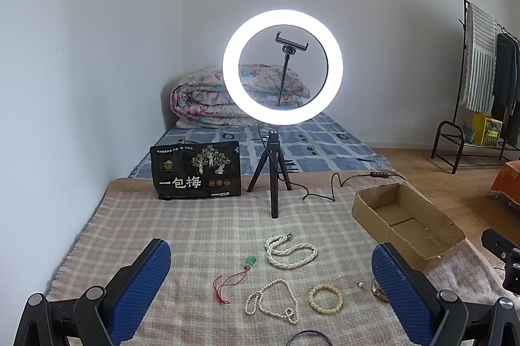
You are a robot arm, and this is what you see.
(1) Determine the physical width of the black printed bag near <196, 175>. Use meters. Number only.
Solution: 0.146
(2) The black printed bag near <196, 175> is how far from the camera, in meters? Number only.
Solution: 0.606
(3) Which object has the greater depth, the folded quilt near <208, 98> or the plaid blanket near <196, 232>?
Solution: folded quilt
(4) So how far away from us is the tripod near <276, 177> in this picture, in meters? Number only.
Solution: 0.580
